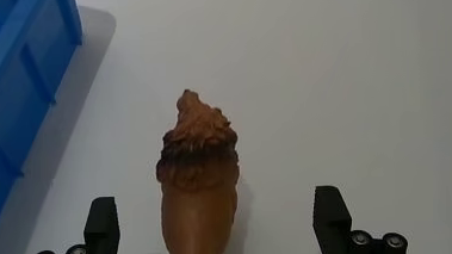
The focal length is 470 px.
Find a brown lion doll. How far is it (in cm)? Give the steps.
Location: (198, 194)
Edge pixels: (161, 199), (236, 199)
Apparent span = 236 − 161 = 75 px
True span ≈ 3.0 cm
Distance = focal length × true span ÷ apparent span = 470 × 3.0 ÷ 75 = 18.8 cm
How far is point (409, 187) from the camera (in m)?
0.24
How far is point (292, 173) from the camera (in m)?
0.24
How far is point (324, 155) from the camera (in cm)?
25.2
